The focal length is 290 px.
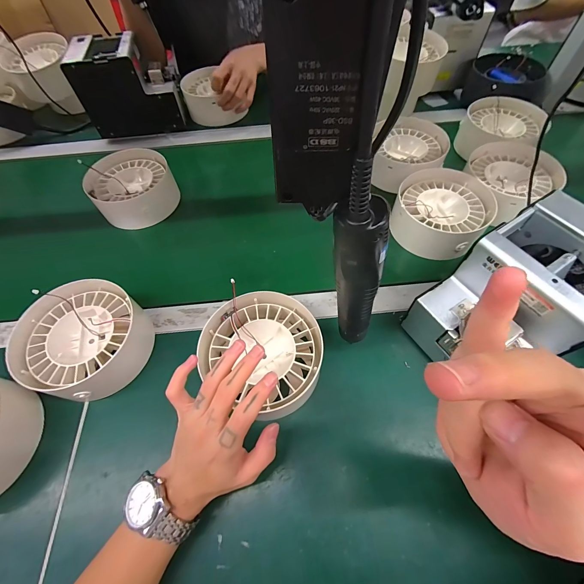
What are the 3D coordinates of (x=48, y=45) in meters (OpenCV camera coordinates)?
(-0.589, -0.596, 0.706)

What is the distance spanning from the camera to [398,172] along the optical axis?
1.684ft

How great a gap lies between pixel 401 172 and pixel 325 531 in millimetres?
525

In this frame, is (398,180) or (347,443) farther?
(398,180)

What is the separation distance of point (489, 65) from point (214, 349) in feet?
2.86

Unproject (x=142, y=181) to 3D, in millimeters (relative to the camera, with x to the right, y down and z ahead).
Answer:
(-284, -210, 553)

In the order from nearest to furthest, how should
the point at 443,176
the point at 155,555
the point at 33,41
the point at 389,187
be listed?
the point at 155,555, the point at 443,176, the point at 389,187, the point at 33,41

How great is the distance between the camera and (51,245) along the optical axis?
27.72 inches

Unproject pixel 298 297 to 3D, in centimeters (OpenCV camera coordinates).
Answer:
(1.0, 0.8, 42.2)

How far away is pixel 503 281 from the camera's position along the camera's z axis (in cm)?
10.6

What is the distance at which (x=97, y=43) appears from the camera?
615mm

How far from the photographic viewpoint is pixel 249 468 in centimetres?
25.5

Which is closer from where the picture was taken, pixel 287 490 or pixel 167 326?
pixel 287 490

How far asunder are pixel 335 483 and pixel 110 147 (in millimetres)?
807

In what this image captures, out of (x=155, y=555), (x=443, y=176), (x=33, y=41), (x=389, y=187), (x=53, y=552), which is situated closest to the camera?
(x=155, y=555)

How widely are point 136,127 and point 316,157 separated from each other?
28.03 inches

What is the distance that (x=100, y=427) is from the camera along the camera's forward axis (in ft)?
1.16

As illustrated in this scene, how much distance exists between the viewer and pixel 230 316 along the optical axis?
1.202 ft

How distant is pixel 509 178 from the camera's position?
0.51 meters

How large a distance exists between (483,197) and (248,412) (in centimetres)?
47.5

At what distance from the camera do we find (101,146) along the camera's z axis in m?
0.68

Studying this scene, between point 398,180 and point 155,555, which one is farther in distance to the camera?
point 398,180

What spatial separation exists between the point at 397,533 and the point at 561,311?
26.4 cm
